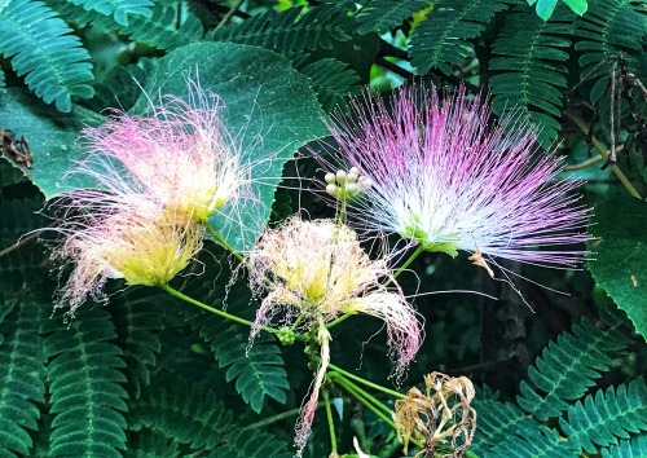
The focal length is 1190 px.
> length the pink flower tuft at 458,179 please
Looks like 2.2 inches.
